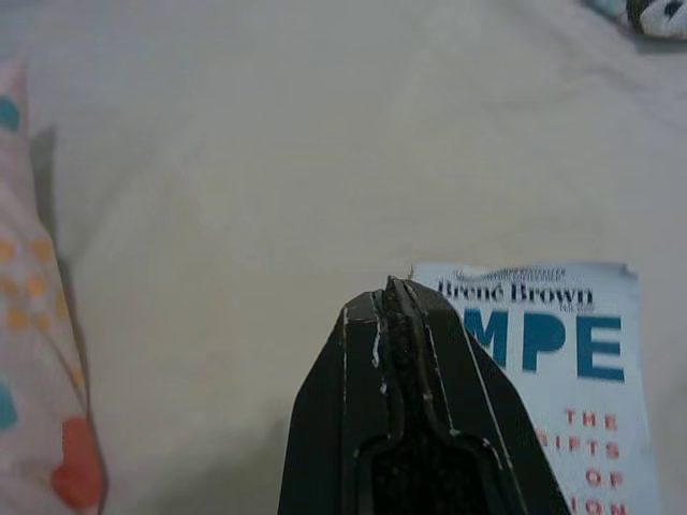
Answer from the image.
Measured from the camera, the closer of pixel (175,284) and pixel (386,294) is pixel (386,294).
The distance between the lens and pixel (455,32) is 449 millimetres.
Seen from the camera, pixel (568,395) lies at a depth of 251 millimetres.
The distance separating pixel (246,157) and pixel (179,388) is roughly 205 millimetres.
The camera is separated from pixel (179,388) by 288 millimetres.
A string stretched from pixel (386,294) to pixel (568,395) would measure 212 millimetres.
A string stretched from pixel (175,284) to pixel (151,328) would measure 37 millimetres.
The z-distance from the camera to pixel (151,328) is 311 millimetres.
